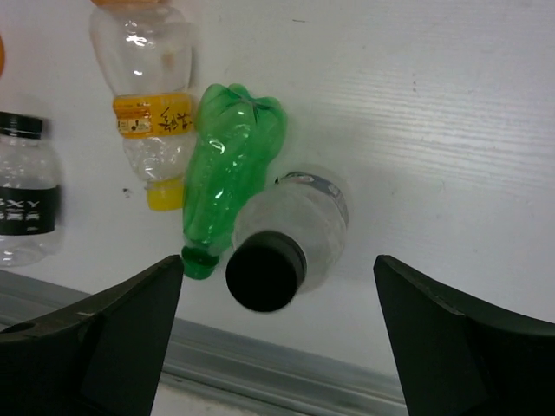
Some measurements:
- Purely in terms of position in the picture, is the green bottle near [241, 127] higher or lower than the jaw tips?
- The green bottle near [241, 127] is higher in the picture.
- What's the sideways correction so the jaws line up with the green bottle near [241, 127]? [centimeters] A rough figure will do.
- 2 centimeters to the left, more or less.
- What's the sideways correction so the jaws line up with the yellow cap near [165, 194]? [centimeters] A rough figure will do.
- 9 centimeters to the left, more or less.
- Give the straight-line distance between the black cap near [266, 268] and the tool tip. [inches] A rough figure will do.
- 1 inch, roughly.
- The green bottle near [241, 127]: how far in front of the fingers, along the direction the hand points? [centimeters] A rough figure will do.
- Estimated 10 centimeters.
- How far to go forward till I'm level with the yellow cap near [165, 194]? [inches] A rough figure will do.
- Roughly 4 inches ahead of the tips.
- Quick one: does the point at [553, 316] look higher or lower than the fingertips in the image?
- In the image, the point at [553, 316] appears lower than the fingertips.
